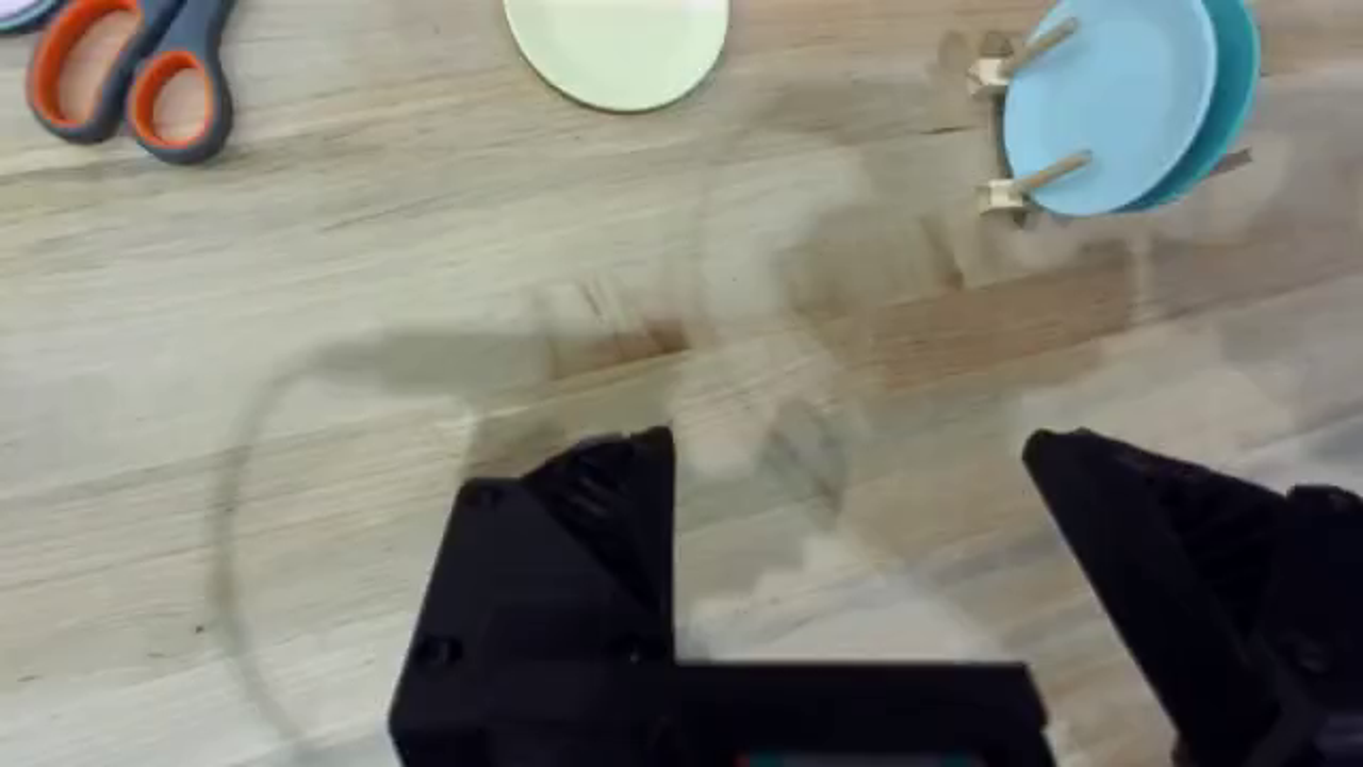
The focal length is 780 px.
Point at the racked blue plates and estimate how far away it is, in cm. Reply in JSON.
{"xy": [1129, 96], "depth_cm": 36.9}
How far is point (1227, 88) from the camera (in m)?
0.344
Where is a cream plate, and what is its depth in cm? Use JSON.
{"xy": [620, 45], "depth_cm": 39.5}
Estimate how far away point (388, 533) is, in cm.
36.6
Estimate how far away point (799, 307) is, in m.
0.416
